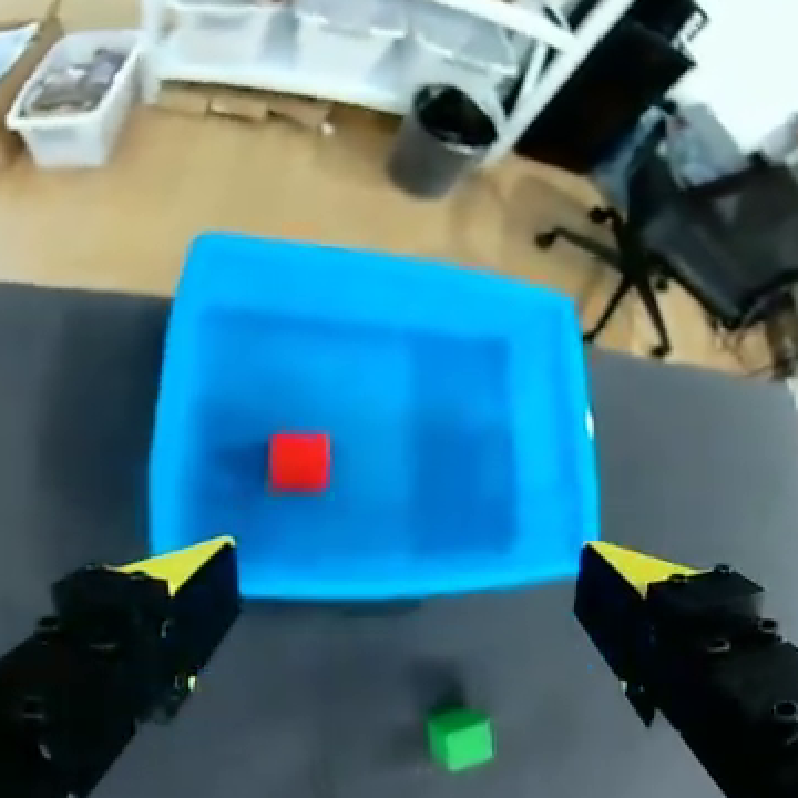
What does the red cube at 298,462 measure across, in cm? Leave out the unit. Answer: 3.4
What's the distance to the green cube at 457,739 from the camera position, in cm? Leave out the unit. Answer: 21.5
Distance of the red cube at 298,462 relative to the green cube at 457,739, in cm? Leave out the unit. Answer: 19.3
